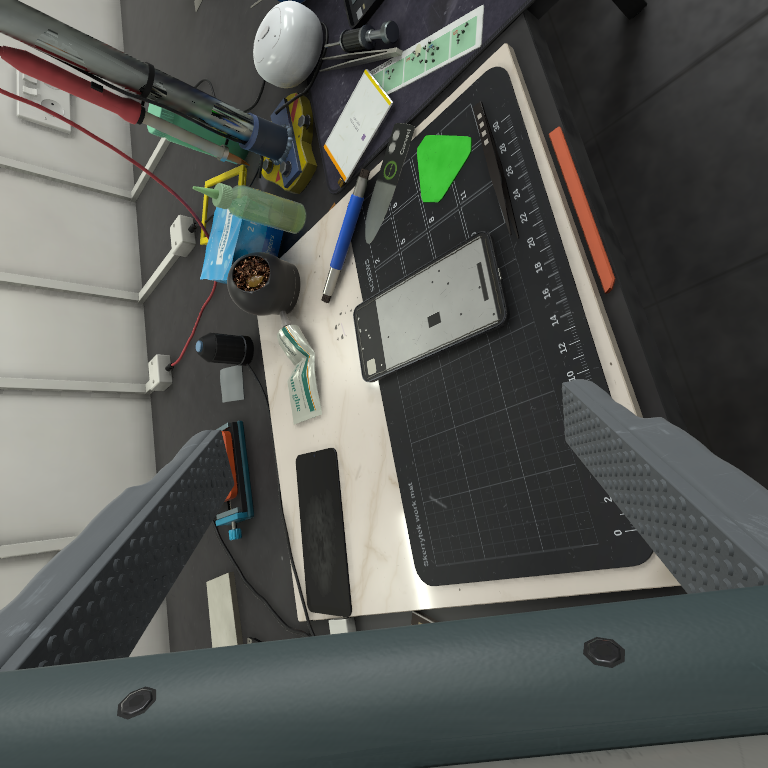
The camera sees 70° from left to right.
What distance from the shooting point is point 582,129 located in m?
1.183

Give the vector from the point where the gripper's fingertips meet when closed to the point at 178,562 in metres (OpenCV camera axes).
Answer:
(-0.063, 0.032, -0.050)

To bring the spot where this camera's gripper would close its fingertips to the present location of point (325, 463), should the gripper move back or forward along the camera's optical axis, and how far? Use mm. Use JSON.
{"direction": "forward", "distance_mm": 338}

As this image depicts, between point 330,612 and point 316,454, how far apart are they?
0.154 meters

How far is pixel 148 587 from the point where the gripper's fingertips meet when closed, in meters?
0.099

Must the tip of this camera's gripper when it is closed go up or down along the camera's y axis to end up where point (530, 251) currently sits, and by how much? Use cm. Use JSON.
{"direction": "up", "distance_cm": 11.2}

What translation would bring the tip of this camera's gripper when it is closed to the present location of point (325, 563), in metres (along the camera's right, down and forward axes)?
(-0.061, 0.158, 0.330)

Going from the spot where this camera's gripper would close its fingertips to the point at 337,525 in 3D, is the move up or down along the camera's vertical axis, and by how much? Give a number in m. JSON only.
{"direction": "down", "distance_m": 0.118}

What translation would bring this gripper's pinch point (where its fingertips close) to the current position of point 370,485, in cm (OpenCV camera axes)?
(-1.6, 7.3, 28.9)

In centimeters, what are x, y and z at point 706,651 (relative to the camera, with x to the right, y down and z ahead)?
(3.8, 3.1, 6.3)

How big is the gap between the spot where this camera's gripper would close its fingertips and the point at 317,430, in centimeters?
36.3

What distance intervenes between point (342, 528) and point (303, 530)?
0.067m

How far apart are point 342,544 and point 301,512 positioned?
0.074 m

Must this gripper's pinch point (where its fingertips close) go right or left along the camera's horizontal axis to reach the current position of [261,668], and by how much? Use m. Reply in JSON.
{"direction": "left", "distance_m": 0.019}

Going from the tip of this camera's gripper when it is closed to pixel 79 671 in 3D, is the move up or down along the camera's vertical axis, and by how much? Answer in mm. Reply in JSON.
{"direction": "down", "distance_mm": 21}

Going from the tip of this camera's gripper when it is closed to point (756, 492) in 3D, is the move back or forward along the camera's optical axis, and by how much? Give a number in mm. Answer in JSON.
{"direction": "back", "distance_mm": 96}

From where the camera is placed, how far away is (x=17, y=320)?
0.857 meters

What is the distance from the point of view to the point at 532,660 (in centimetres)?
6.6

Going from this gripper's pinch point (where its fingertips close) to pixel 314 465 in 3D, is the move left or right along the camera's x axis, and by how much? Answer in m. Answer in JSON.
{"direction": "left", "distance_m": 0.075}

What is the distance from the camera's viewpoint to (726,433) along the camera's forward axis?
95.1 cm
